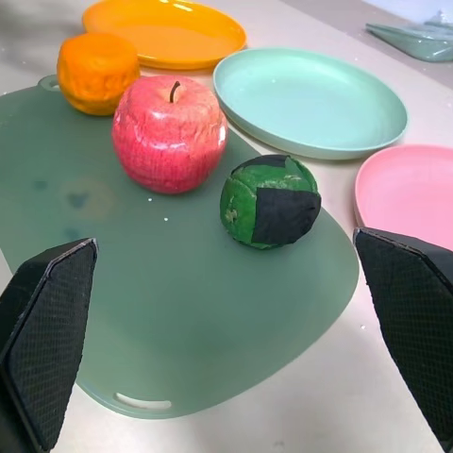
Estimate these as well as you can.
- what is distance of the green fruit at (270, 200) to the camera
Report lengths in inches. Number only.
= 8.4
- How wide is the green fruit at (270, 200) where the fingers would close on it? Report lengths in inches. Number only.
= 2.3
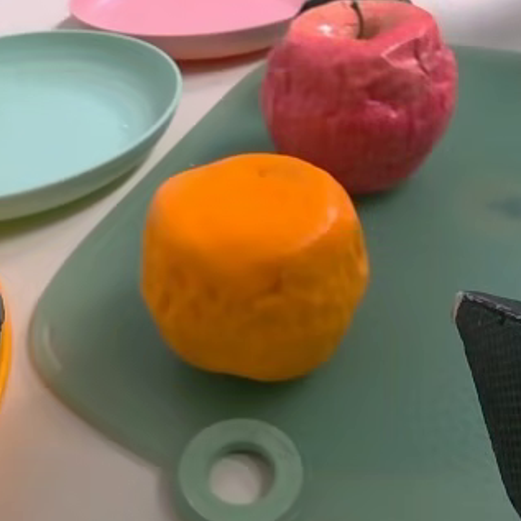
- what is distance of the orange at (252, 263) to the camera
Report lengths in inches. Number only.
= 6.8
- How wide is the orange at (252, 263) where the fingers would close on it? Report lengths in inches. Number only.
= 2.6
